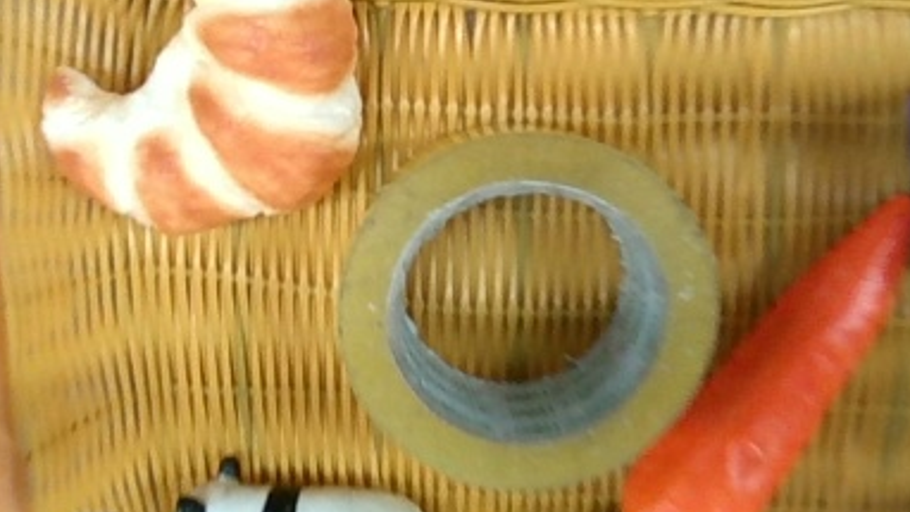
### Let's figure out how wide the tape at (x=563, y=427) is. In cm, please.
11.3 centimeters

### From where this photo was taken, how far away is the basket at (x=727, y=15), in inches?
12.1 inches

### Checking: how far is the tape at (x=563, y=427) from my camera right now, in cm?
29.0 centimeters

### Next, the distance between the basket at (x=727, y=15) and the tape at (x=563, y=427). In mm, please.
146 millimeters

